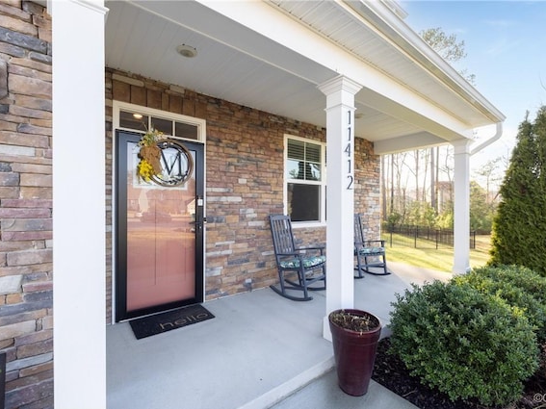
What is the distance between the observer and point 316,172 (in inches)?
189

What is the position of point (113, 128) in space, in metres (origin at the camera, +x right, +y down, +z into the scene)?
(-1.67, -0.80, 2.81)

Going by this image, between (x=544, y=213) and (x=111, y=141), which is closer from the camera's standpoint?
(x=111, y=141)

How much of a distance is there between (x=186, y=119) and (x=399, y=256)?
242 inches

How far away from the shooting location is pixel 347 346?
6.11 feet

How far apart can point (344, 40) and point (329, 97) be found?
462 millimetres

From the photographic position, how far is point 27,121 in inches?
62.9

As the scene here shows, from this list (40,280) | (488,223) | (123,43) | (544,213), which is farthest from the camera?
(488,223)

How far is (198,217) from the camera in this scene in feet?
11.0

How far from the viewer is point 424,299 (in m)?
2.18

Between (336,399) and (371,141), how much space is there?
5.33 m

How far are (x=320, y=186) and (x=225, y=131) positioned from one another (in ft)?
6.85

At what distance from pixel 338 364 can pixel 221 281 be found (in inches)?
78.9

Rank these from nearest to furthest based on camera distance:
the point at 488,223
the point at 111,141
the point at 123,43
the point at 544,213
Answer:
the point at 123,43 < the point at 111,141 < the point at 544,213 < the point at 488,223

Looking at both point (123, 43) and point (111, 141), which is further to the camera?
point (111, 141)

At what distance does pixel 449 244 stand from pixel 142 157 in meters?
9.20

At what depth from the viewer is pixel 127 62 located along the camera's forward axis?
2.66m

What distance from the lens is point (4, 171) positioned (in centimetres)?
155

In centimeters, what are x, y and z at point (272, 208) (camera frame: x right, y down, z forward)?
(-1, 6, 410)

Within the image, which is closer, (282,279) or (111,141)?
(111,141)

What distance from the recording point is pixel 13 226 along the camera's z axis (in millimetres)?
1566

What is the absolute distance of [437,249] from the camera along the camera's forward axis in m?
7.78

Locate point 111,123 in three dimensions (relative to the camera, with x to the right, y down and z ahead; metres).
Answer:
(-1.68, -0.85, 2.80)
